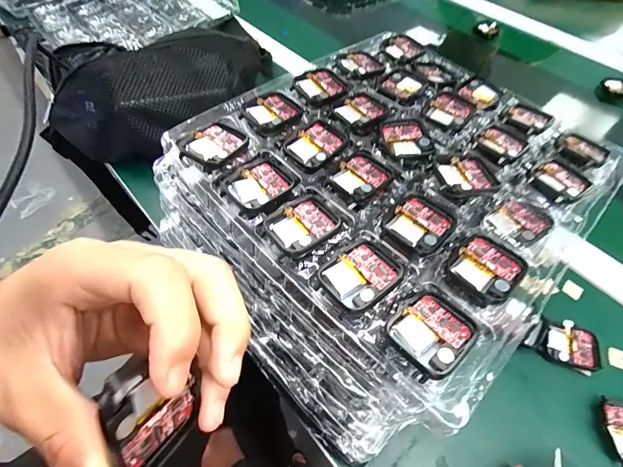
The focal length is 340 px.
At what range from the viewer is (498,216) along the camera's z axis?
0.239 m

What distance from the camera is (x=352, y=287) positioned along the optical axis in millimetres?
198

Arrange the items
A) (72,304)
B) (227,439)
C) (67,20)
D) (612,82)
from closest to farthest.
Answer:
(72,304) → (612,82) → (67,20) → (227,439)

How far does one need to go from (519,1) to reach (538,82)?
0.908ft

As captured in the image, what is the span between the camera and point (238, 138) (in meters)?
0.260

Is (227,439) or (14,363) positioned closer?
(14,363)

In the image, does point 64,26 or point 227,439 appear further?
point 227,439

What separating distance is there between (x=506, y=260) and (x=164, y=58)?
1.336 ft

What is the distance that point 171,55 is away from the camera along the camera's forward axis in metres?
0.393

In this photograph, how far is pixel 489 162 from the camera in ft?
0.821

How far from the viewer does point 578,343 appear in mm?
299

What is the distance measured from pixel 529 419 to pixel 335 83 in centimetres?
32.4

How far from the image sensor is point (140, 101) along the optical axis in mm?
376

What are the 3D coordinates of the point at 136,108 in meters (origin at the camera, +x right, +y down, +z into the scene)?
(-0.192, -0.139, 0.374)

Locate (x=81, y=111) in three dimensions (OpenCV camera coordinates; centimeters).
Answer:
(-26.5, -14.2, 39.4)

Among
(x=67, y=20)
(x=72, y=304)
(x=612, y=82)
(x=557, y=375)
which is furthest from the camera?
(x=67, y=20)

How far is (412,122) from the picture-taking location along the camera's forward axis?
27.1 centimetres

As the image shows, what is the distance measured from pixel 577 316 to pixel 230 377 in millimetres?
339

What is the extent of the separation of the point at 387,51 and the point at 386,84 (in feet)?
0.235

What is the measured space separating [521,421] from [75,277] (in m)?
0.321

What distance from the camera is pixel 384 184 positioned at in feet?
0.767

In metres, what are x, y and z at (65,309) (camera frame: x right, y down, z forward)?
(-0.094, 0.029, 0.134)

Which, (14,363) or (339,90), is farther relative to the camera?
(339,90)
